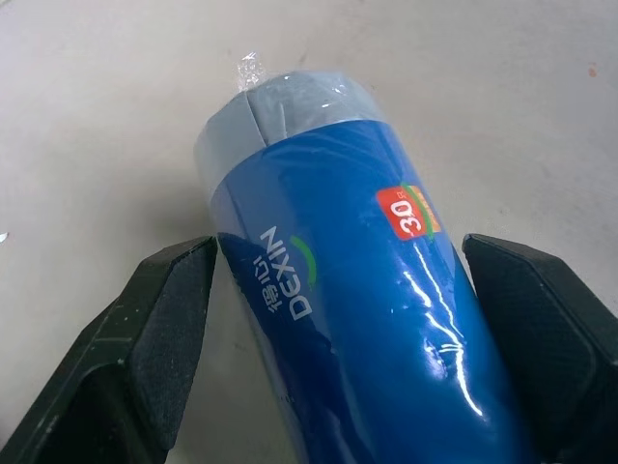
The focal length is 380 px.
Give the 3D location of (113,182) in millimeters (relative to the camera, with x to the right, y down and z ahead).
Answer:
(-67, -18, 130)

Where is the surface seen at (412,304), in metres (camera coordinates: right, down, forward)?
(0.019, 0.013, 0.068)

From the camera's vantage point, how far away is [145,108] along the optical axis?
0.465 feet

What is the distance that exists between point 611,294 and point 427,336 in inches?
2.91

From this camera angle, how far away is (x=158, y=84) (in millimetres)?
146

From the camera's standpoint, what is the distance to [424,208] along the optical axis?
80 mm

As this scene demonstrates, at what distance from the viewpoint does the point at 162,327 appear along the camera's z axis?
6.6cm

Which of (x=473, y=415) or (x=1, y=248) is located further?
(x=1, y=248)

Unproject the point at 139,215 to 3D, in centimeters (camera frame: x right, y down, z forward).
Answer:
(-5.5, -0.6, 12.3)

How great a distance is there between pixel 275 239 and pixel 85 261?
75 millimetres

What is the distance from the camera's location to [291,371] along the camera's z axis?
0.07 m

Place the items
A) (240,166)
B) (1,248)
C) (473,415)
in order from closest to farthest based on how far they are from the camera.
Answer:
1. (473,415)
2. (240,166)
3. (1,248)

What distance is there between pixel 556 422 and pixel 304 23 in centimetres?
15.3

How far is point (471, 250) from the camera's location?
0.309 feet

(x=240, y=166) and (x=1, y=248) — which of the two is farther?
(x=1, y=248)

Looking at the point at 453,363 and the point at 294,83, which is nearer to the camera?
the point at 453,363

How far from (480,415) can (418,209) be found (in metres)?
0.04

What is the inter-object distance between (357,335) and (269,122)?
5.0cm

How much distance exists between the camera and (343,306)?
68 millimetres

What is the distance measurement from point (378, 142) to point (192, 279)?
0.05 meters

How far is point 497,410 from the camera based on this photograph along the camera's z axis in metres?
0.06

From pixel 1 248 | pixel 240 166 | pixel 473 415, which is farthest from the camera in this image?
pixel 1 248

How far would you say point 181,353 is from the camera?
7.4cm
